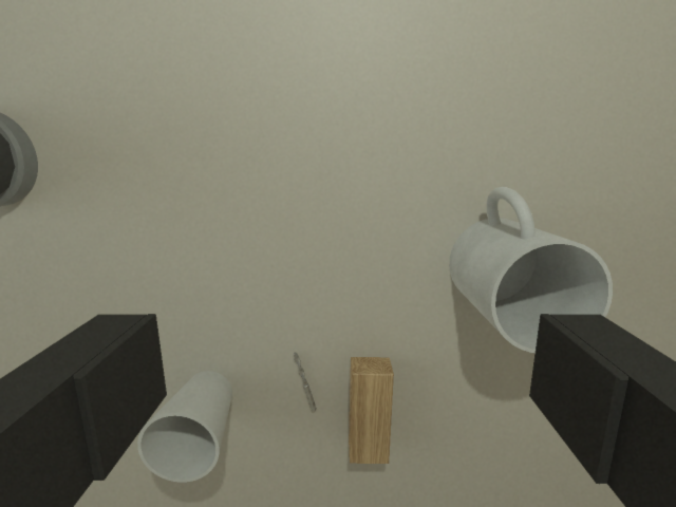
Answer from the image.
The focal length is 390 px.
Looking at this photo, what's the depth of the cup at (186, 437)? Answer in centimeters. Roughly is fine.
39 cm.
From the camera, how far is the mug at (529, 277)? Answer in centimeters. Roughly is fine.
39 cm.
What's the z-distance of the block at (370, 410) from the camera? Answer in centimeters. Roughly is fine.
39 cm.
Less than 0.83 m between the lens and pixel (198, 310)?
Yep.
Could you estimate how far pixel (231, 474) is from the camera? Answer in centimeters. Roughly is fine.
45 cm.
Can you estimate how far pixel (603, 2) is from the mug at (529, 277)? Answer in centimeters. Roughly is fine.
25 cm.
